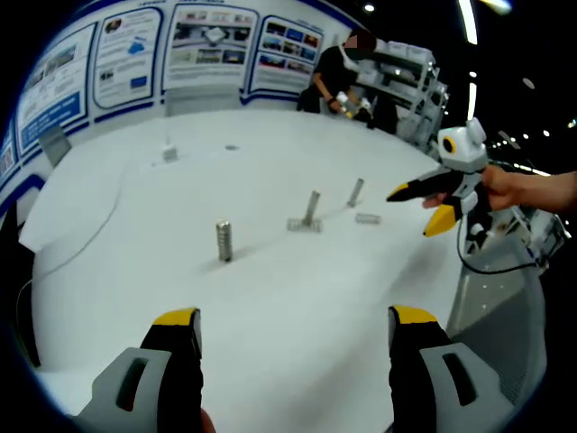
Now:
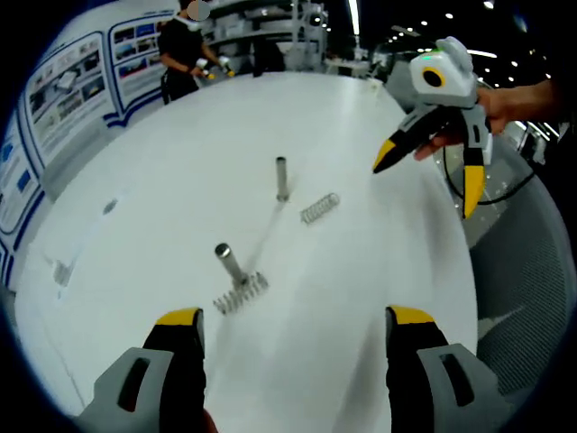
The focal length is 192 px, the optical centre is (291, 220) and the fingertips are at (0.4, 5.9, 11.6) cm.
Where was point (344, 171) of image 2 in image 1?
[394, 212]
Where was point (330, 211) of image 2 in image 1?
[373, 224]
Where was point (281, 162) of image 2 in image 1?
[360, 182]
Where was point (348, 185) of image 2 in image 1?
[391, 218]
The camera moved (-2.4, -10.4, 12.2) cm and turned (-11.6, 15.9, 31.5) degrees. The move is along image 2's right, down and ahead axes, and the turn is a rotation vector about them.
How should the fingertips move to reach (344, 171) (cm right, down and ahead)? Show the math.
In image 1: (394, 212)
Lens distortion: too large to triangulate
Depth by eye ≈ 27.9 cm
Right of the camera ≈ 8.1 cm
Down from the camera ≈ -7.5 cm
Offset = (right, down, depth) − fingertips = (8.1, -7.5, 27.9) − (0.4, 5.9, 11.6) = (7.7, -13.4, 16.3) cm
If I closed now, would that point be between the fingertips? no
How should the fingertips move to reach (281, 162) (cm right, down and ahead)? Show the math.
In image 1: (360, 182)
Lens distortion: too large to triangulate
Depth by eye ≈ 19.6 cm
Right of the camera ≈ -1.0 cm
Down from the camera ≈ -6.1 cm
Offset = (right, down, depth) − fingertips = (-1.0, -6.1, 19.6) − (0.4, 5.9, 11.6) = (-1.4, -12.0, 8.0) cm
If I closed now, would that point be between the fingertips? no
